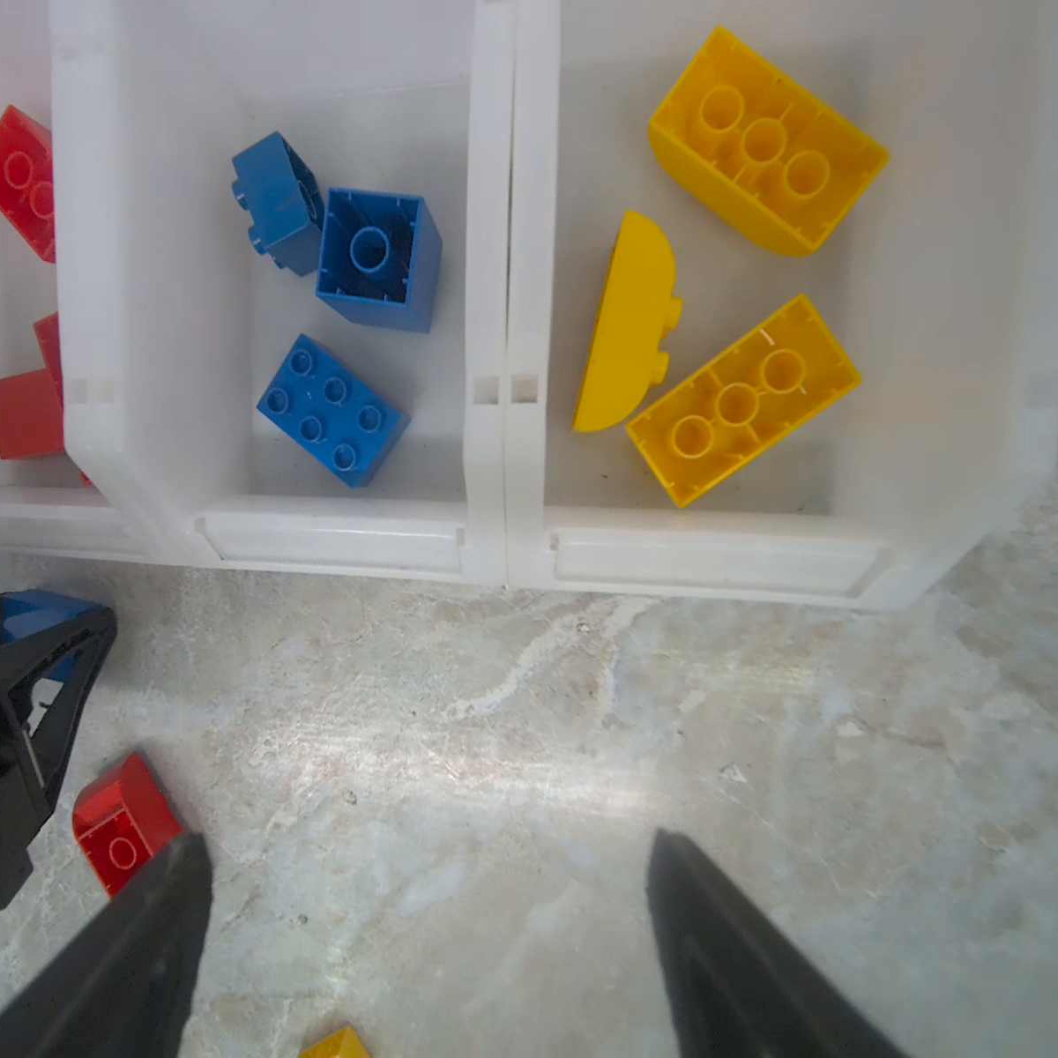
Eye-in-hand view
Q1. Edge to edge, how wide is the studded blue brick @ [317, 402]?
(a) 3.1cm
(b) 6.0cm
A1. a

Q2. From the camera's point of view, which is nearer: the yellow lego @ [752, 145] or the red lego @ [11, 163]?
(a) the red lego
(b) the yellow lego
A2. b

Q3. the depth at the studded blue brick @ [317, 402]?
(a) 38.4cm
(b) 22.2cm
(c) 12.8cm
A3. b

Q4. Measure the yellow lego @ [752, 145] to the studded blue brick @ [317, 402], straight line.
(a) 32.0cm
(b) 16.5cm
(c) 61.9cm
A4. b

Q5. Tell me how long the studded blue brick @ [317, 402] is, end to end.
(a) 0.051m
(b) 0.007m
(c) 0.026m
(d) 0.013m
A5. a

